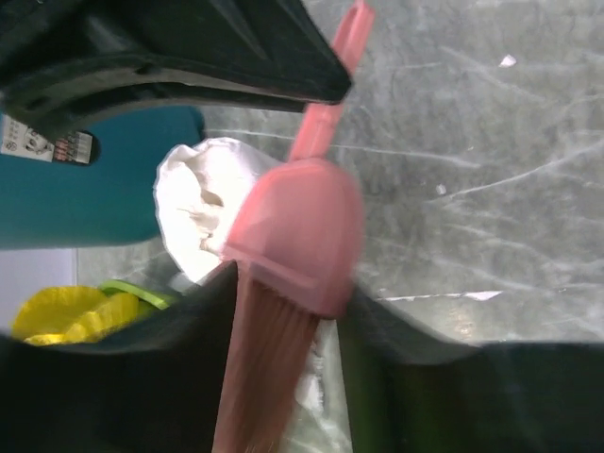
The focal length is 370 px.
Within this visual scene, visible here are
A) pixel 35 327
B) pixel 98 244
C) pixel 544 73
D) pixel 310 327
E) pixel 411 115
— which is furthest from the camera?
pixel 98 244

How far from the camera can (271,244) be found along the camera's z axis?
0.504 feet

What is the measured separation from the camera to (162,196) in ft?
0.962

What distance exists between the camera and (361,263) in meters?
0.331

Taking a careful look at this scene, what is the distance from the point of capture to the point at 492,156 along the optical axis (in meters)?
0.279

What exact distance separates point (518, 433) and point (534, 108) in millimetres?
301

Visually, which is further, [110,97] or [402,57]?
[402,57]

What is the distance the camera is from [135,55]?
113mm

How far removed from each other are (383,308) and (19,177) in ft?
0.965

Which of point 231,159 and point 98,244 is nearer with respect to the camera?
point 231,159

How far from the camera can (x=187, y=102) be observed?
0.153 m

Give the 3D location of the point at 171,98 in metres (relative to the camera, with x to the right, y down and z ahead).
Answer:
(-0.052, -0.052, 0.148)

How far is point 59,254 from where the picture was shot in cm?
60.9

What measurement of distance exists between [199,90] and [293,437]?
0.333 meters

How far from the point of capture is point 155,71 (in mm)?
121

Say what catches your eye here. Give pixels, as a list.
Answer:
- bristles (263, 369)

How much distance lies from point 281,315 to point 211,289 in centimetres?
3.1

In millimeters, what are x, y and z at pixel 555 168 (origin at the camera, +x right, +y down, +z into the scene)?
(179, -42, 257)
